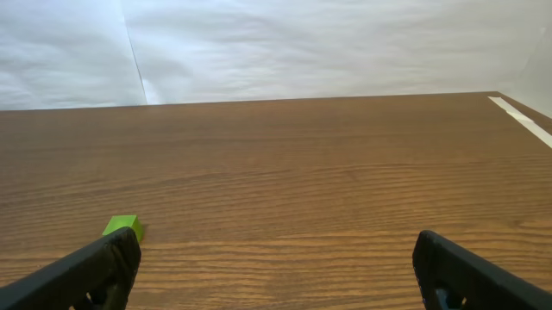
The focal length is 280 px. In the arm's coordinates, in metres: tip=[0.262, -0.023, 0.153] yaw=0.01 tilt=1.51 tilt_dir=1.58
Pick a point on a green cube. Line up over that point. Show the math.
Green cube: at (122, 220)
Spot straight below the gripper: below the picture
Gap right in the picture ≈ -0.170 m
Gap up in the picture ≈ 0.153 m
Picture right, in the arm's axes = (cos(yaw), sin(yaw)) = (cos(0.01), sin(0.01)) = (1.000, 0.010)
Picture up, in the arm's axes = (-sin(yaw), cos(yaw)) = (-0.010, 1.000)
Move = gap right · picture right + gap up · picture up = -0.170 · (1.000, 0.010) + 0.153 · (-0.010, 1.000) = (-0.172, 0.151) m
Goal = tip + move = (0.262, -0.023) + (-0.172, 0.151) = (0.090, 0.128) m
Distance to move = √((-0.172)² + 0.151²) = 0.229 m
Lined up to begin with (within 0.02 m)? 0.229 ≥ 0.02, so no
